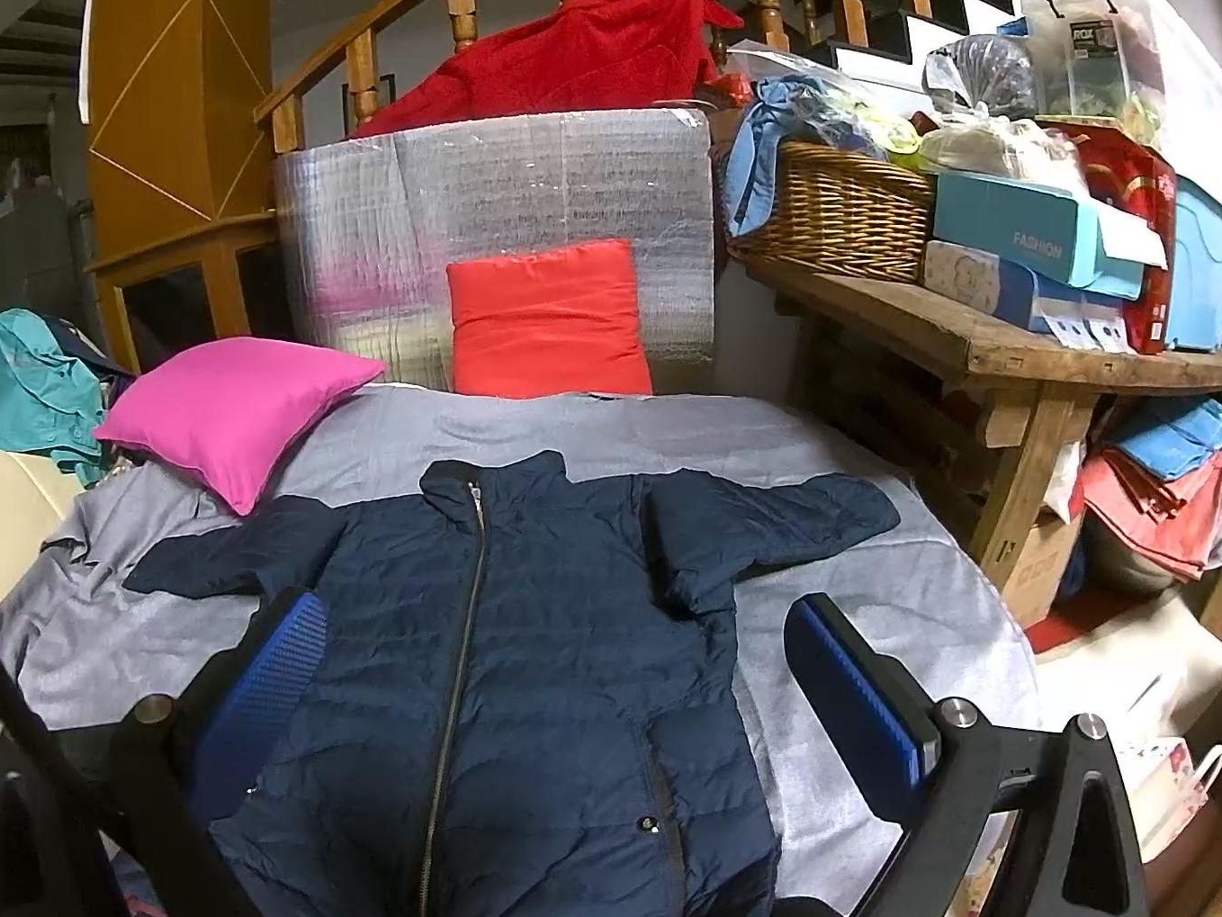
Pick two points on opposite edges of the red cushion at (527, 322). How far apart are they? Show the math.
Physical span ≈ 38.5 cm
Opposite edges: (454, 326), (638, 316)
Apparent span = √((638 − 454)² + (326 − 316)²) = 184 px
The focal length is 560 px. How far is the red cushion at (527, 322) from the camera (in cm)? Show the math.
Distance from the camera = focal length × physical span ÷ apparent span = 560 × 38.5 ÷ 184 = 117.2 cm
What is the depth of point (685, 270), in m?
1.180
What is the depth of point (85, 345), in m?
0.864
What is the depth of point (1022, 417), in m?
0.502
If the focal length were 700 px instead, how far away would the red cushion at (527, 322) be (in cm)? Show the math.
Distance from the camera = focal length × physical span ÷ apparent span = 700 × 38.5 ÷ 184 = 146.5 cm
